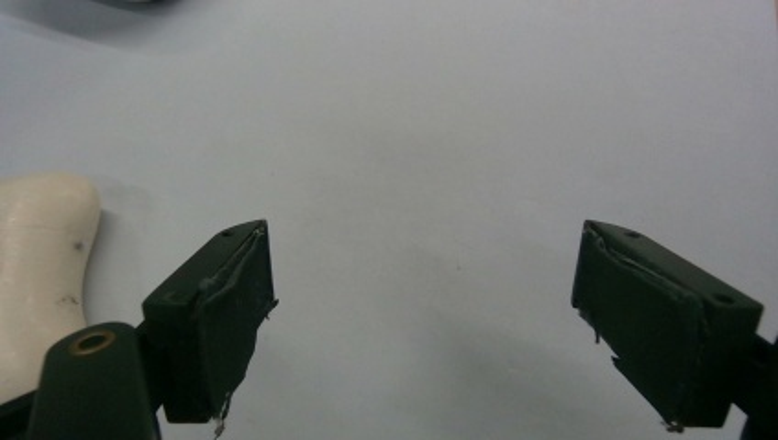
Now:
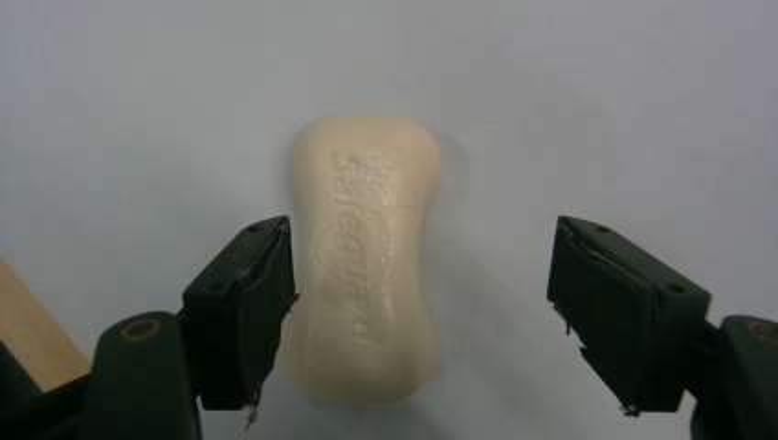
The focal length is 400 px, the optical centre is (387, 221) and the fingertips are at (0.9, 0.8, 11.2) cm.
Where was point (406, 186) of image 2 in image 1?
[30, 210]
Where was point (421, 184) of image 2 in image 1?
[54, 208]
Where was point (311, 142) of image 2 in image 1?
out of view
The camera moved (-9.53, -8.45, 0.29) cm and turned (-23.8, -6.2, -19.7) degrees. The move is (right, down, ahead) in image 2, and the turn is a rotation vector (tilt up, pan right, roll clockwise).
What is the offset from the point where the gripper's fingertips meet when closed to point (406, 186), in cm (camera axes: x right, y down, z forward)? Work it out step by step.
In image 1: (30, 210)
Lens distortion: small
With the camera's turn undone = (30, 210) rotated by (23.8, 6.2, 19.7) degrees = (105, -85)
Shift in x = 105 - 406 = -301 px
Pixels from centre = 105 - 387 = -282 px
Depth = (focal length * move right - pixels from centre * move ahead) / shift = (400 * (-9.53) - (-282) * 0.29) / (-301) = (-3812 - (-81.78)) / (-301) = -3730.22 / (-301) = 12.4 cm
Right of the camera = (x - centre x) * depth / focal length = (406 - 387) * 12.4 / 400 = 0.6 cm
Down from the camera = (y - centre y) * depth / focal length = (186 - 221) * 12.4 / 400 = -1.1 cm
From the fingertips = (right, down, depth) - fingertips = (0.6, -1.1, 12.4) - (0.9, 0.8, 11.2) = (-0.3, -1.9, 1.2) cm
Between the fingers? no
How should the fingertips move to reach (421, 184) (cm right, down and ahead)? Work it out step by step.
In image 1: (54, 208)
Lens distortion: small
With the camera's turn undone = (54, 208) rotated by (23.8, 6.2, 19.7) degrees = (128, -80)
Shift in x = 128 - 421 = -293 px
Pixels from centre = 128 - 387 = -259 px
Depth = (focal length * move right - pixels from centre * move ahead) / shift = (400 * (-9.53) - (-259) * 0.29) / (-293) = (-3812 - (-75.11)) / (-293) = -3736.89 / (-293) = 12.8 cm
Right of the camera = (x - centre x) * depth / focal length = (421 - 387) * 12.8 / 400 = 1.1 cm
Down from the camera = (y - centre y) * depth / focal length = (184 - 221) * 12.8 / 400 = -1.2 cm
From the fingertips = (right, down, depth) - fingertips = (1.1, -1.2, 12.8) - (0.9, 0.8, 11.2) = (0.2, -2.0, 1.6) cm
Between the fingers? no
